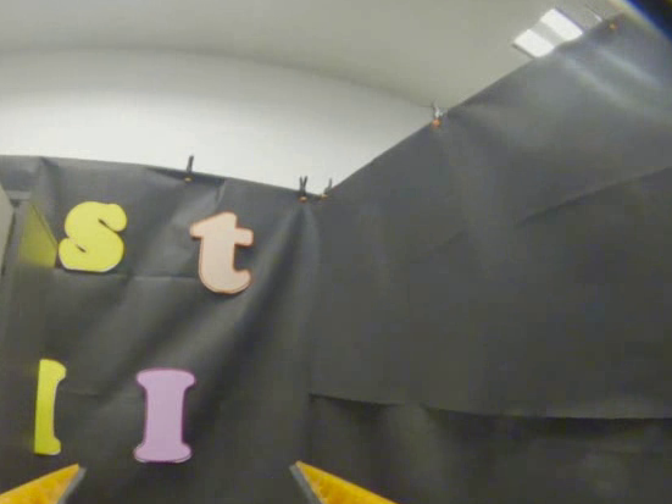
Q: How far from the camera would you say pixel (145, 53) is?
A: 197.1 cm
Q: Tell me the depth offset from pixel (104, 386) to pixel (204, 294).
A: 24.4 cm
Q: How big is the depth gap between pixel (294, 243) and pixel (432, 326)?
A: 52.3 cm
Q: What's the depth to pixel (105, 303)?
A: 94.9 cm
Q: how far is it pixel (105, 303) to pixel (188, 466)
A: 59.1 cm
